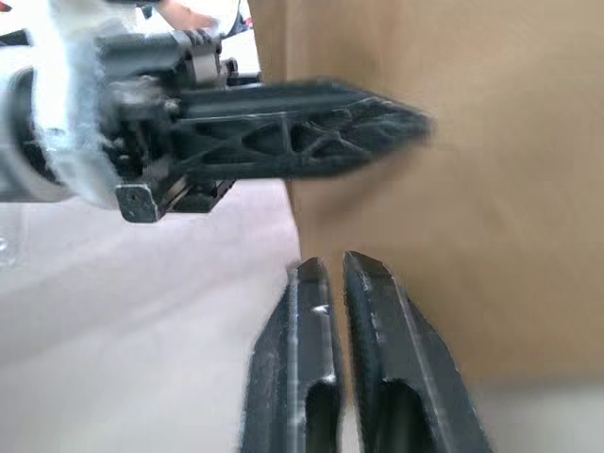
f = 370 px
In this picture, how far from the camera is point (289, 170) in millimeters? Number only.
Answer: 116
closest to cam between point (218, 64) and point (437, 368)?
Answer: point (437, 368)
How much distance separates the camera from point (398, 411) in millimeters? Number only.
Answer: 61
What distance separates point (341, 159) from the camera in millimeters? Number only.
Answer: 104
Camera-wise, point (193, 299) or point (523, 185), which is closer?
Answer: point (523, 185)
